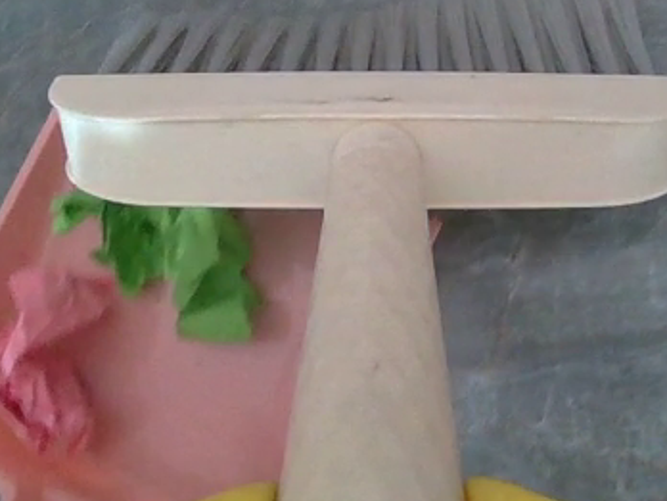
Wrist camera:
**How far is the surface at x=616, y=133 from where the picture was taken?**
roughly 16.7cm

**How far do you reckon the surface at x=457, y=371 is from the surface at x=131, y=308?**
roughly 11.3cm

**Compare the depth of the surface at x=288, y=473 and the surface at x=614, y=319; which is closer to the camera?**
the surface at x=288, y=473

**Is the surface at x=10, y=467 nearer the camera than the surface at x=388, y=200 is?**
no

**Camera-to-surface at x=131, y=308 range?**
roughly 25.9cm

